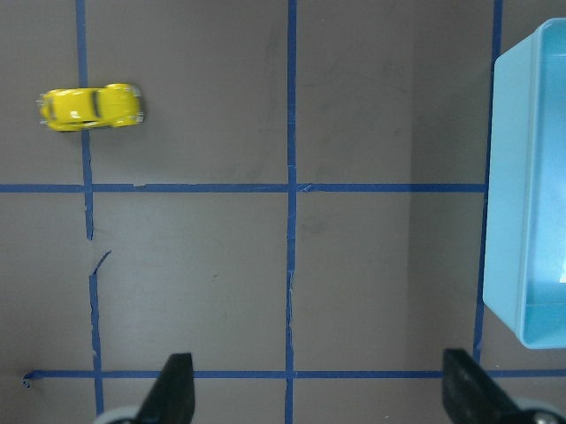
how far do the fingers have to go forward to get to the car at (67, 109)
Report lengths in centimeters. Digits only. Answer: 30.8
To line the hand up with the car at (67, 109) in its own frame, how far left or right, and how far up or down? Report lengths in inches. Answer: left: 10.0 / up: 5.7
